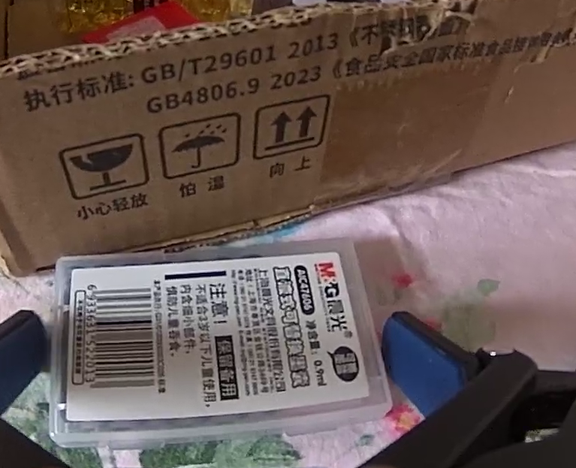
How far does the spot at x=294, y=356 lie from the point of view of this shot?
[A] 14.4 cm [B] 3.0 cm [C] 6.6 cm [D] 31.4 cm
A
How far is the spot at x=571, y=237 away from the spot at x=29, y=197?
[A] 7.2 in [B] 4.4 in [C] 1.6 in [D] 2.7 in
A
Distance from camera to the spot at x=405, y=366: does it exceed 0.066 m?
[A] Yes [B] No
A
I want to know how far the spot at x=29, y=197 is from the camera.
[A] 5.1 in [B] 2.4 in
A
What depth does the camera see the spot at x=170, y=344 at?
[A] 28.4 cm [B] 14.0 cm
B
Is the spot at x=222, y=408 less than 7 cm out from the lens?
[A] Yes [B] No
B
